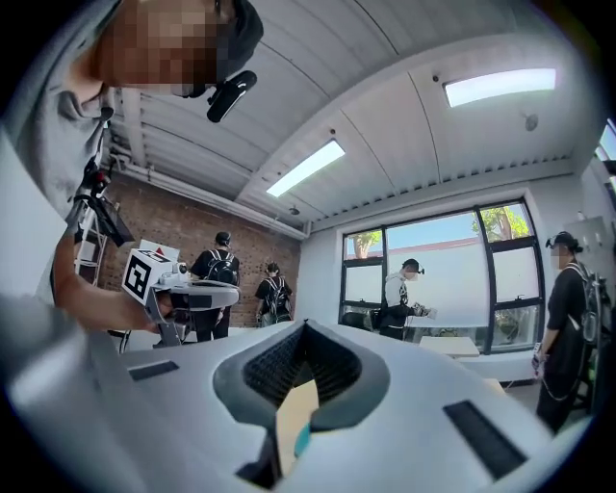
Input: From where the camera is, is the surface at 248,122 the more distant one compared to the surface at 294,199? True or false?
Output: False
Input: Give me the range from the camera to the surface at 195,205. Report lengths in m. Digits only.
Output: 2.20
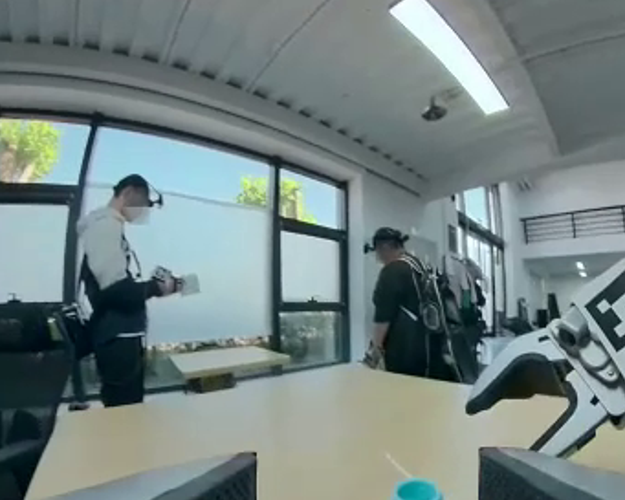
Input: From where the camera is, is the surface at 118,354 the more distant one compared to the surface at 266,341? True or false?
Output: False
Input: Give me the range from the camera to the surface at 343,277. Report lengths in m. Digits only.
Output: 3.13
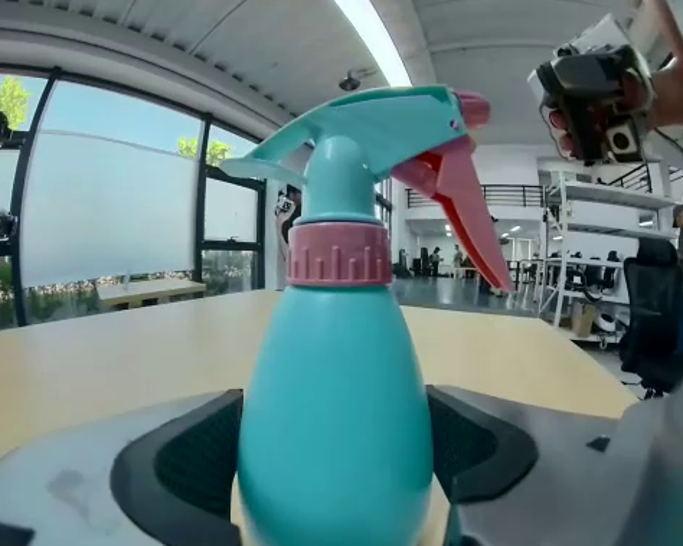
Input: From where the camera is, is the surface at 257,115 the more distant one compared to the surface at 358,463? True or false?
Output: True
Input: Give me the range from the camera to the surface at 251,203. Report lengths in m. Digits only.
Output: 2.59
